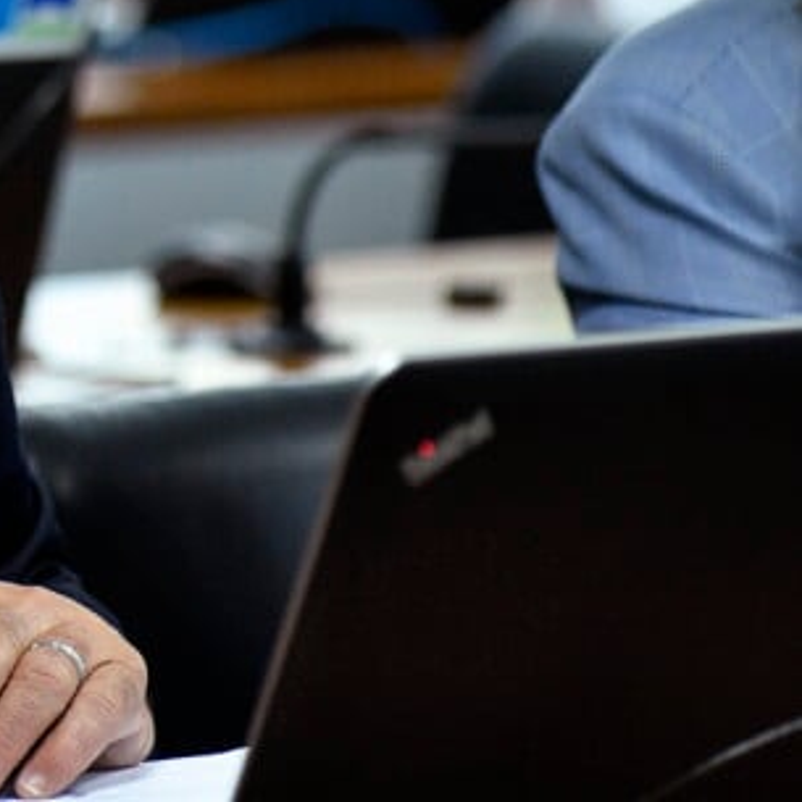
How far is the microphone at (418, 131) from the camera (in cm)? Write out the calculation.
Opposite edges: (465, 113), (233, 344)
True size parallel to the image plane ≈ 25.6 cm
Size in pixels = √((465 − 233)² + (344 − 113)²) = 327 px
Focal length ≈ 6880 px
Distance = focal length × true size ÷ size in pixels = 6880 × 25.6 ÷ 327 = 538.6 cm
